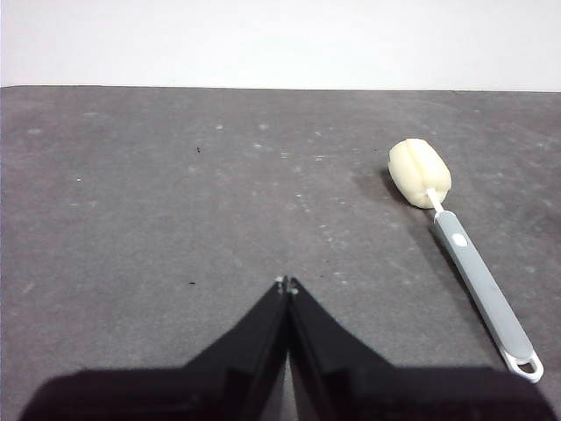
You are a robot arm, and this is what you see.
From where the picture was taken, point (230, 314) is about 11.0 in away.
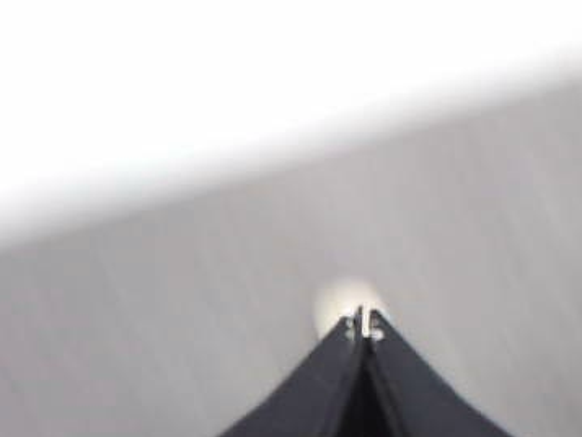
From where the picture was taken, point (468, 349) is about 22.8 in away.
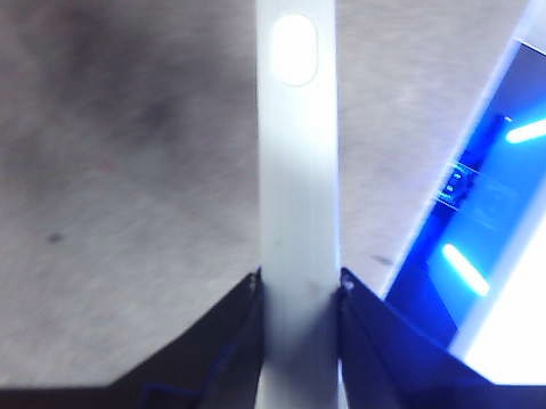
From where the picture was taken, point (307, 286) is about 4.5 in away.
